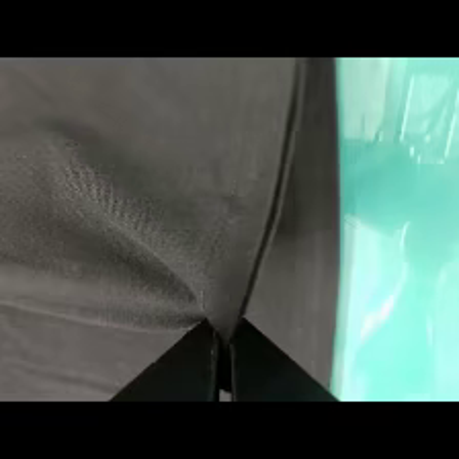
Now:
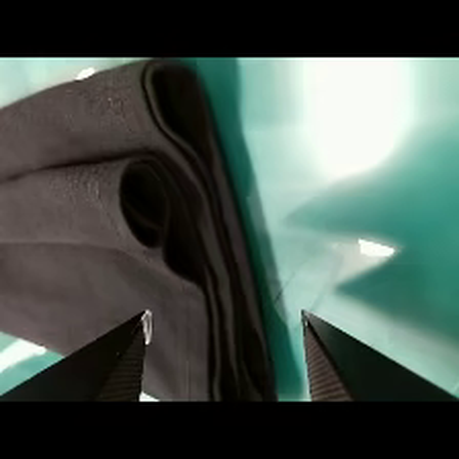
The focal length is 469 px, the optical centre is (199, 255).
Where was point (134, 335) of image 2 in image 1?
on the gripper
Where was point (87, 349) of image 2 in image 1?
on the gripper
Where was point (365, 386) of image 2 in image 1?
on the gripper
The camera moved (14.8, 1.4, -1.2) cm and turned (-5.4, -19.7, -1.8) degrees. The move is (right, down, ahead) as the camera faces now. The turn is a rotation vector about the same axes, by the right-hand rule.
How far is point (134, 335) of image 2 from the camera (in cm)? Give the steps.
In image 1: it moves with the camera, so can't triangulate
Estimated depth: about 14.5 cm
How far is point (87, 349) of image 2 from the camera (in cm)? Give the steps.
In image 1: it moves with the camera, so can't triangulate
Estimated depth: about 13.1 cm
